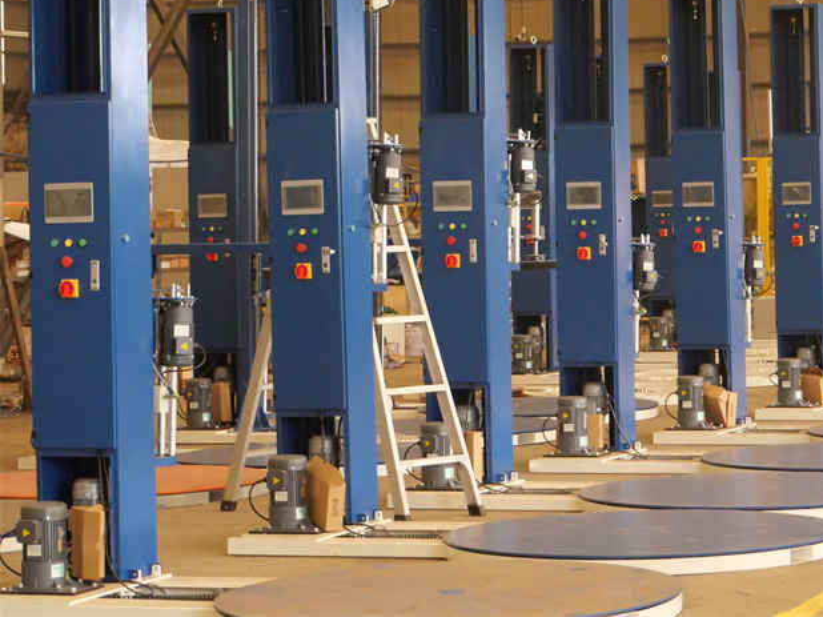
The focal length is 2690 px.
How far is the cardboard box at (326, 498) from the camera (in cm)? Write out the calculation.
Endpoints: (326, 460), (325, 532)
Physical size ≈ 30.7 cm
Size in pixels = sqrt((326 - 325)^2 + (532 - 460)^2) = 72 px
Distance = focal length * physical size / size in pixels = 2690 * 30.7 / 72 = 1147.0 cm
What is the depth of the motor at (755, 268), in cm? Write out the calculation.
Endpoints: (754, 235), (756, 295)
Physical size ≈ 37.3 cm
Size in pixels = sqrt((756 - 754)^2 + (295 - 235)^2) = 60 px
Distance = focal length * physical size / size in pixels = 2690 * 37.3 / 60 = 1672.3 cm
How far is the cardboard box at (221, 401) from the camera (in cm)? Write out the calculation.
Endpoints: (220, 379), (223, 428)
Physical size ≈ 30.5 cm
Size in pixels = sqrt((223 - 220)^2 + (428 - 379)^2) = 49 px
Distance = focal length * physical size / size in pixels = 2690 * 30.5 / 49 = 1674.4 cm
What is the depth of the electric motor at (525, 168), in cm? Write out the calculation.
Endpoints: (522, 135), (524, 194)
Physical size ≈ 29.6 cm
Size in pixels = sqrt((524 - 522)^2 + (194 - 135)^2) = 59 px
Distance = focal length * physical size / size in pixels = 2690 * 29.6 / 59 = 1349.6 cm
